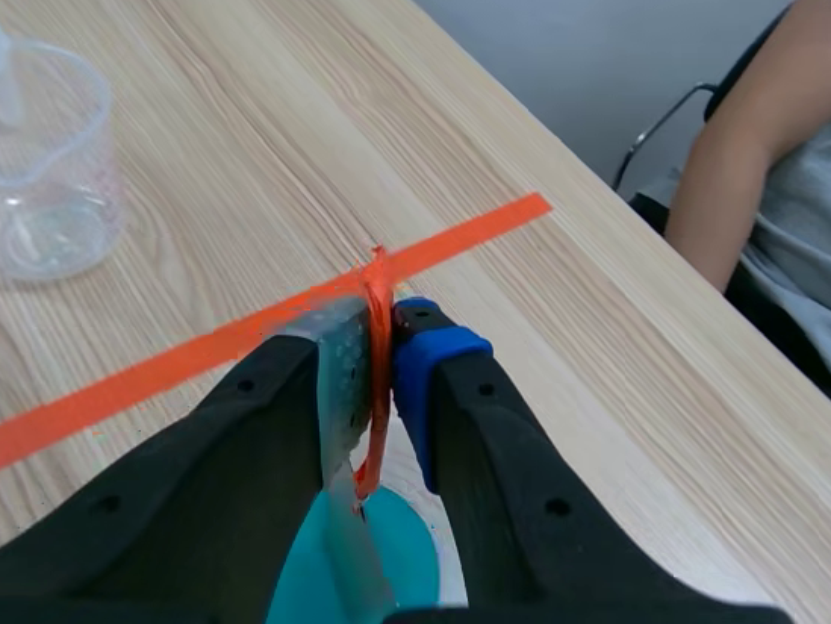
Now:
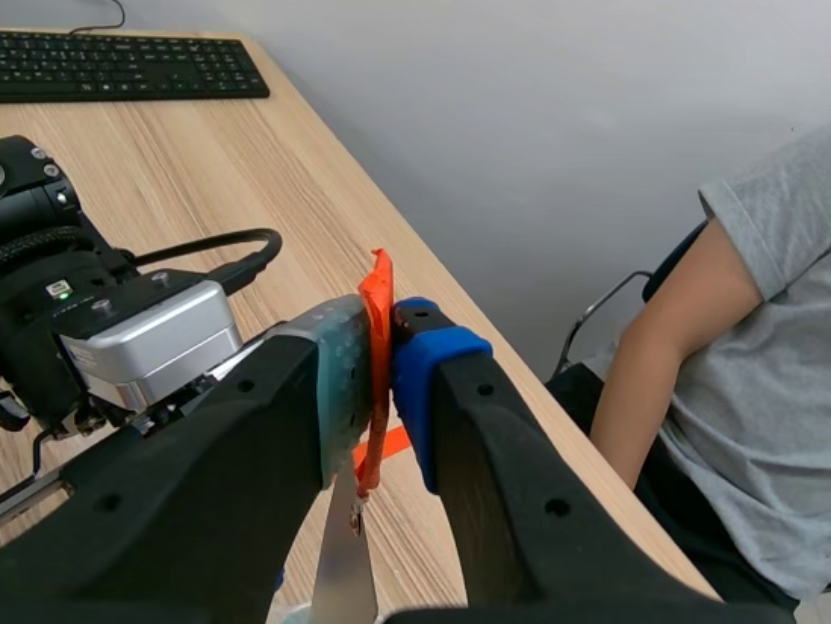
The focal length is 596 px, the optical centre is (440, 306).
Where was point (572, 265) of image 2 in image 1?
[618, 95]
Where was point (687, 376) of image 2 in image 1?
[776, 188]
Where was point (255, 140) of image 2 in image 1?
out of view
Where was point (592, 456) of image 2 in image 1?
[680, 266]
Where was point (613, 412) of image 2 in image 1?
[687, 236]
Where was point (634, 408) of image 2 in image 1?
[715, 226]
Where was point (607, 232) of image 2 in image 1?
[660, 47]
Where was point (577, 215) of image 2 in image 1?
[623, 27]
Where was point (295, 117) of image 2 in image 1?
out of view
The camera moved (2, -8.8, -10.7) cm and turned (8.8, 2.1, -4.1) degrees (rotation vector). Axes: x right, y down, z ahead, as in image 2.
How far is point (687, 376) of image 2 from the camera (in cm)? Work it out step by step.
Match in image 1: (776, 188)
Lens distortion: small
Without the rotation = (776, 188) rotated by (-8.8, -2.1, 4.1) degrees = (747, 305)
Parallax in y = 305 - 376 = -71 px
Pixels from centre = 305 - 306 = -1 px
Depth = (focal length · move down - pixels from centre · move ahead) / parallax = (596 · (-8.8) - (-1) · (-10.7)) / (-71) = (-5244.8 - 10.7) / (-71) = -5255.5 / (-71) = 74.0 cm
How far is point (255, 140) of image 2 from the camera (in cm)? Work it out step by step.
Match in image 1: out of view, so can't triangulate
Estimated depth ≈ 69.0 cm
